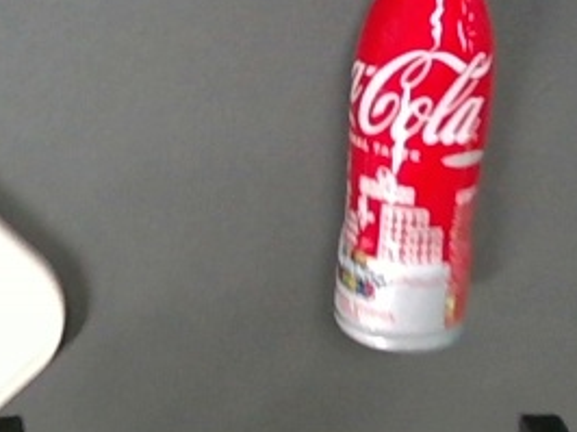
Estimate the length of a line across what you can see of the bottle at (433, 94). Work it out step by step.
Actual size ≈ 4.8 cm
Endpoints: (353, 87), (489, 100)
Size in pixels = √((489 - 353)² + (100 - 87)²) = 137 px
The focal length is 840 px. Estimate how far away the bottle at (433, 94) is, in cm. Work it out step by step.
Distance = focal length × actual size / size in pixels = 840 × 4.8 / 137 = 29.4 cm
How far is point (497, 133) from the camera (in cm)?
34.8
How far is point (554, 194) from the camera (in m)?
0.355
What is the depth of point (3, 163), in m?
0.346
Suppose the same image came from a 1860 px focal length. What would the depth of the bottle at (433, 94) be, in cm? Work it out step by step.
Distance = focal length × actual size / size in pixels = 1860 × 4.8 / 137 = 65.2 cm
